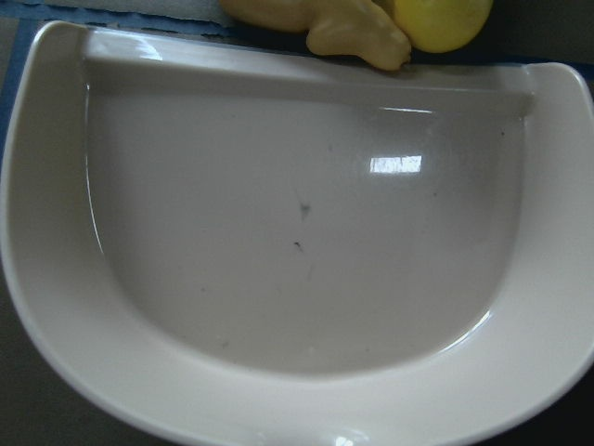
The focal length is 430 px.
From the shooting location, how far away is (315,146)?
216 millimetres

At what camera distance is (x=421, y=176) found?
217 millimetres

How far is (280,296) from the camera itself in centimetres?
20.0

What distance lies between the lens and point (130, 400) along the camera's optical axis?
0.156 m

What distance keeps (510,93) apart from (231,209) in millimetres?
154

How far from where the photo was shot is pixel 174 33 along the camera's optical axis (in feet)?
0.742

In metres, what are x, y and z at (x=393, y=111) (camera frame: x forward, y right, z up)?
(0.222, 0.049, 0.058)

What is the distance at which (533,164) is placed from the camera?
21.7 centimetres

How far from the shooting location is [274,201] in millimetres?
208

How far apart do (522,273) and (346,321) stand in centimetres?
8.8

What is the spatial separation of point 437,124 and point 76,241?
0.182 meters

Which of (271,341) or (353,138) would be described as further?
(353,138)

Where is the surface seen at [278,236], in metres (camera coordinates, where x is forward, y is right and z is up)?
(0.205, -0.009, -0.005)

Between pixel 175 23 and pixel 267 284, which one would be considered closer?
pixel 267 284

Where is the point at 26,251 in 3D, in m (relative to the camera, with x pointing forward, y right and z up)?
(0.171, -0.108, -0.010)

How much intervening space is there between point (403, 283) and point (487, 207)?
0.193 feet

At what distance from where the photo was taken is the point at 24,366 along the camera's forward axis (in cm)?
19.2

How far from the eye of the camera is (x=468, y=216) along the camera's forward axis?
214mm

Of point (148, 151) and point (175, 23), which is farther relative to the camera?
point (175, 23)

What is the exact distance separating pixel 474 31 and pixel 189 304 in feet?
0.621

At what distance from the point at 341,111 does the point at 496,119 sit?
81 millimetres
